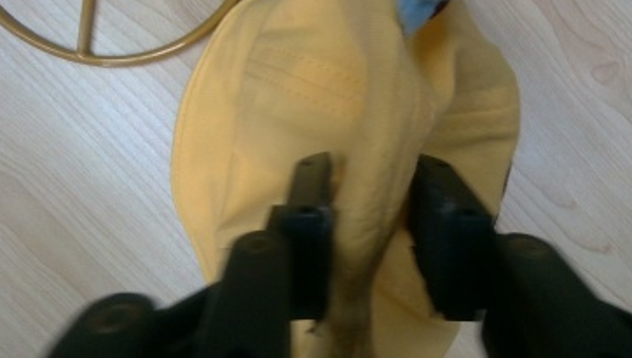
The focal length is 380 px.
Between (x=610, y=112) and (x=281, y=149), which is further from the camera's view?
(x=610, y=112)

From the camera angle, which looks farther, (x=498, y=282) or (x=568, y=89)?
(x=568, y=89)

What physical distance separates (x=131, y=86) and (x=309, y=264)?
16.7 cm

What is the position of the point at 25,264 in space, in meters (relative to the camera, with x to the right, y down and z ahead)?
(-0.158, 0.046, 0.212)

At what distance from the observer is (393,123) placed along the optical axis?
8.3 centimetres

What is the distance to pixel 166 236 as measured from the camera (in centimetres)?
21.0

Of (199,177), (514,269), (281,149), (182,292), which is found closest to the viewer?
(514,269)

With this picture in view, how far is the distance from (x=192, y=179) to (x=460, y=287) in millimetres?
149

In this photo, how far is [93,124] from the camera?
20.2cm

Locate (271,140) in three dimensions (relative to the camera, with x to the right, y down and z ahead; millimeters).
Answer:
(-16, -14, 140)

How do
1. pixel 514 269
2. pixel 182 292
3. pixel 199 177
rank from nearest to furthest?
pixel 514 269 < pixel 199 177 < pixel 182 292

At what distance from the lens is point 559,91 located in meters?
0.197

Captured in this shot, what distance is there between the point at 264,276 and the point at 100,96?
0.181 m

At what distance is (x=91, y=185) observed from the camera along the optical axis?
8.13 inches

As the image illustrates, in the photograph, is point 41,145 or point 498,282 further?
point 41,145

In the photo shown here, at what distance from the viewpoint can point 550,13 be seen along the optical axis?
0.628 ft

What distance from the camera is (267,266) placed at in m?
0.067

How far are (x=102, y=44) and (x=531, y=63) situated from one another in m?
0.225

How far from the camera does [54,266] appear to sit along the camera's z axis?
212 mm

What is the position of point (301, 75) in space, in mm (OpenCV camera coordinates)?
(-5, -35, 129)

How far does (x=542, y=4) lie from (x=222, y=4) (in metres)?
0.166

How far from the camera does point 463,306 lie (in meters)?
0.077

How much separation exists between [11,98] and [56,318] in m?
0.121
